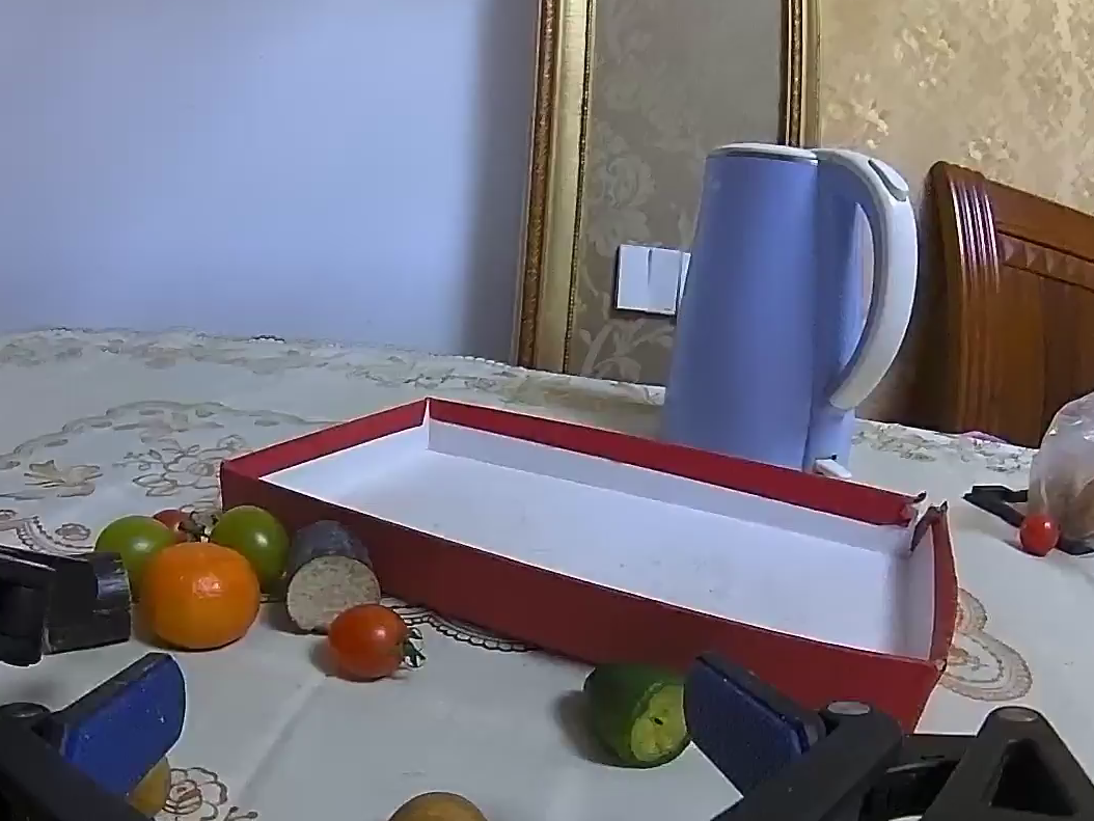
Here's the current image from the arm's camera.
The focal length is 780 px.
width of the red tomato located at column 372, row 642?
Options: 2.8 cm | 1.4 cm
2.8 cm
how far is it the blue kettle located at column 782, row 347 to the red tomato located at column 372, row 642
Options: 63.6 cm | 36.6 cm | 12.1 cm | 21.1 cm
36.6 cm
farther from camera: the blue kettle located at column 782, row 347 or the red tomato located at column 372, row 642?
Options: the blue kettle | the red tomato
the blue kettle
